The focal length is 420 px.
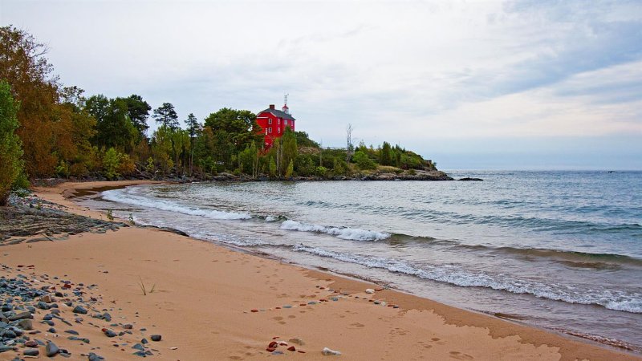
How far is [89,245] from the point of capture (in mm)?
10734

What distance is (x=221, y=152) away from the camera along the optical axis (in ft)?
260

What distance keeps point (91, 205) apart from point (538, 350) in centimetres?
2552

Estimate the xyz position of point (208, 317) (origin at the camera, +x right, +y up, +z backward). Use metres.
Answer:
(-1.60, -1.95, -5.94)

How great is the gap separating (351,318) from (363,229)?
11.5m

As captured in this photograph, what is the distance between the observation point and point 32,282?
6125 mm

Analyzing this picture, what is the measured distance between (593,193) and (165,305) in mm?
46154

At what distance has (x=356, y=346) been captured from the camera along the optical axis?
5328mm

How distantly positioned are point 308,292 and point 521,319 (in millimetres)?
3787

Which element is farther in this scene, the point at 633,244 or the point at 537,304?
the point at 633,244

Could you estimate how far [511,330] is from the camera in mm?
6363

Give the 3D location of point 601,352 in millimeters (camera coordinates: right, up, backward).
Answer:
(3811, -2339, -5672)

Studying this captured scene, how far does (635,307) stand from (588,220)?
51.7 ft

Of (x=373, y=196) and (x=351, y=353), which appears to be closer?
(x=351, y=353)

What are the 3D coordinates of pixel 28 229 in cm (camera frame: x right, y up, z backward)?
(-803, -136, -1146)

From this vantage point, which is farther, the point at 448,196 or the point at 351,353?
the point at 448,196

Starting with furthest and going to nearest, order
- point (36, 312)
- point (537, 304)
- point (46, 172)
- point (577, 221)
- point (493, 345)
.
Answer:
point (46, 172)
point (577, 221)
point (537, 304)
point (493, 345)
point (36, 312)

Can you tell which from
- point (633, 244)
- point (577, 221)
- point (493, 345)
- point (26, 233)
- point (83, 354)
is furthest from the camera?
point (577, 221)

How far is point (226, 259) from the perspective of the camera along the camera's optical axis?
10781mm

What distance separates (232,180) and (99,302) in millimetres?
65924

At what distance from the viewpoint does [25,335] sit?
3750 mm

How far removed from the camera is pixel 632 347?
5.98 metres

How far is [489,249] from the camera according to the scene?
1347 cm
